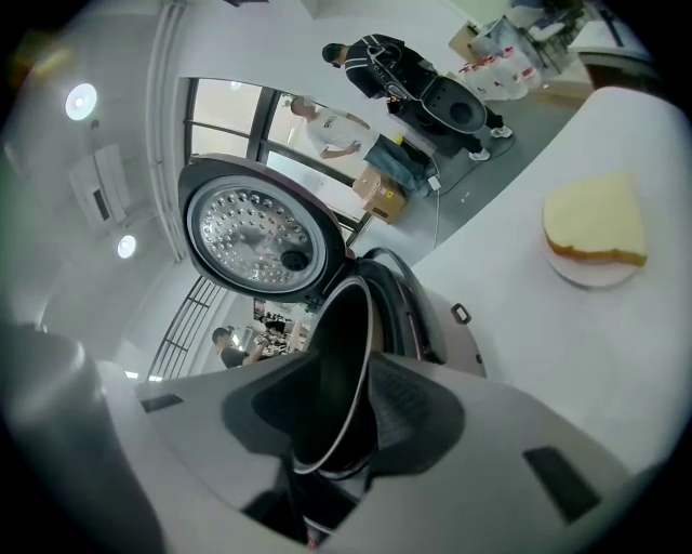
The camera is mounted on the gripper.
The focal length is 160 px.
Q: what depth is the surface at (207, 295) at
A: 374 cm
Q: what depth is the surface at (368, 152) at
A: 152 cm
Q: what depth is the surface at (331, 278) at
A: 22 cm
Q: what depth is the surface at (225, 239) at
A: 18 cm
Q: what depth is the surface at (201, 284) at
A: 380 cm
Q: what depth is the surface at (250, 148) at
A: 228 cm
